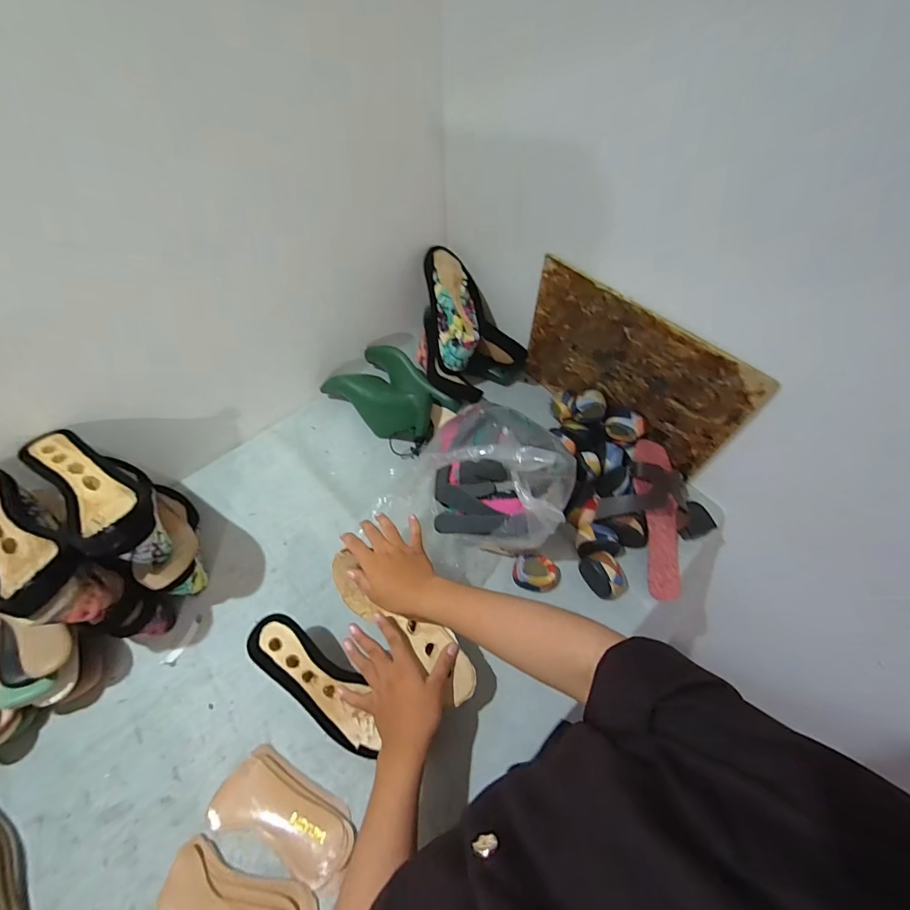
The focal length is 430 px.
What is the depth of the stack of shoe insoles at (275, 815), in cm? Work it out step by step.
Endpoints: (222, 783), (348, 860)
Real span ≈ 17.1 cm
Span in the image = √((348 - 222)² + (860 - 783)²) = 148 px
Depth = focal length × real span / span in the image = 430 × 17.1 / 148 = 49.7 cm
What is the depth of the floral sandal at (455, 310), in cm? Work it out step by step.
Endpoints: (441, 247), (463, 371)
Real span ≈ 23.5 cm
Span in the image = √((463 - 441)² + (371 - 247)²) = 126 px
Depth = focal length × real span / span in the image = 430 × 23.5 / 126 = 80.2 cm
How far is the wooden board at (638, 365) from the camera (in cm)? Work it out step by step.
Endpoints: (540, 273), (770, 400)
Real span ≈ 42.7 cm
Span in the image = √((770 - 540)² + (400 - 273)²) = 263 px
Depth = focal length × real span / span in the image = 430 × 42.7 / 263 = 69.8 cm
